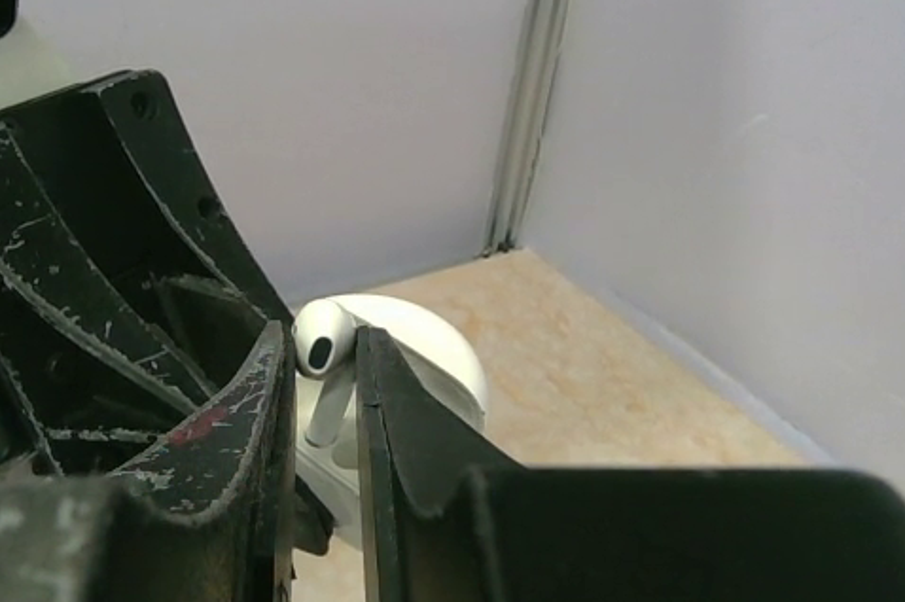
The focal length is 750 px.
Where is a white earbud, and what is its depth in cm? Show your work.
Pixel: (324, 328)
Endpoints: (325, 300), (325, 445)
Size in the image = 445 - 300 = 145 px
True size ~ 2.8 cm
Distance = focal length * true size / size in the image = 750 * 2.8 / 145 = 14.5 cm
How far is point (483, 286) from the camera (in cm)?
83.6
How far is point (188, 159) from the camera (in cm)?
19.7
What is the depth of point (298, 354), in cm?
13.6
